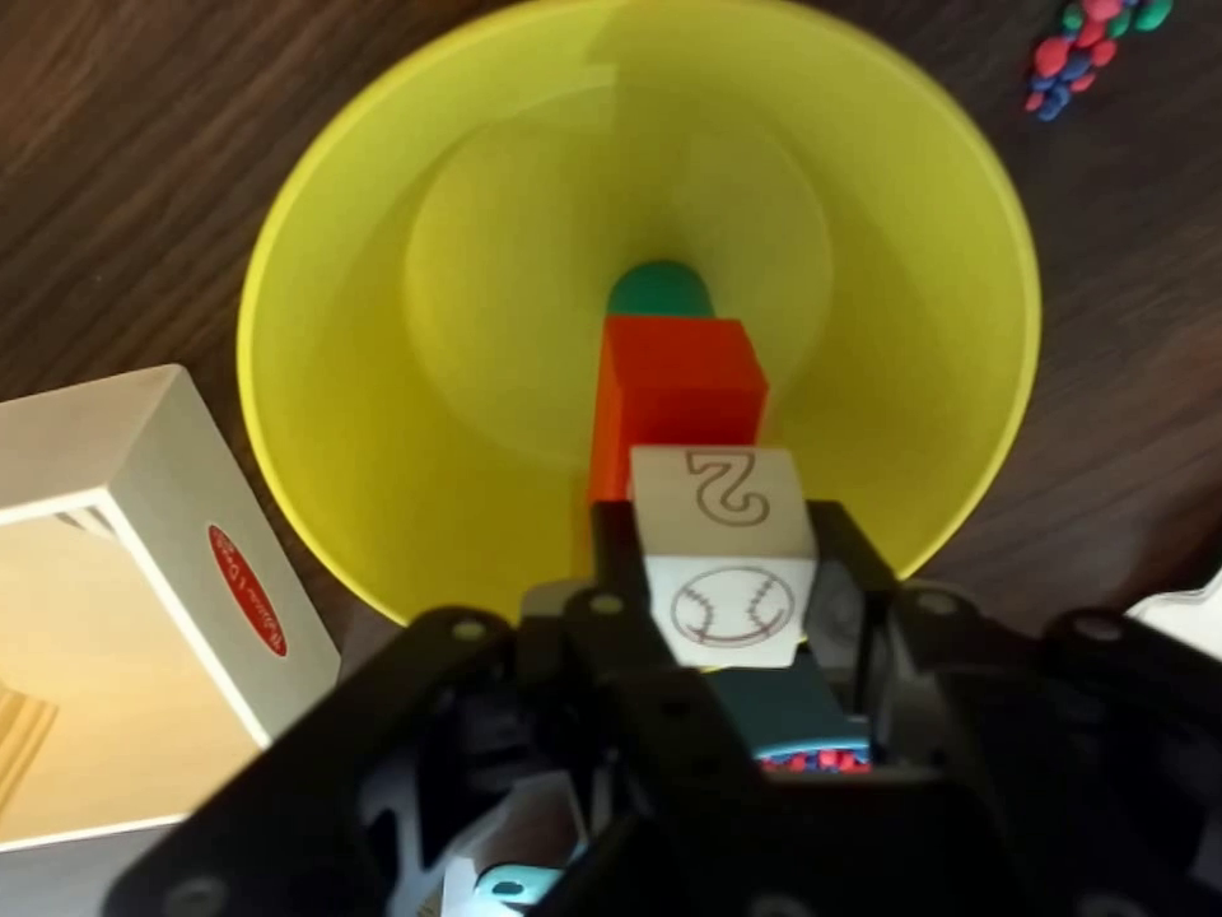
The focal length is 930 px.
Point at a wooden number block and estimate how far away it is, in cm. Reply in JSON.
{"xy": [726, 536], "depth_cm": 15.5}
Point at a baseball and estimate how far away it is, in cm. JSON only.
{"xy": [732, 603], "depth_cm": 15.7}
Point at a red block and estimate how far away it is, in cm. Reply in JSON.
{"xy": [681, 392], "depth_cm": 17.5}
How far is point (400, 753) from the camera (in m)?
0.097
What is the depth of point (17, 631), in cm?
33.6
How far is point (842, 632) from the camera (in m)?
0.142
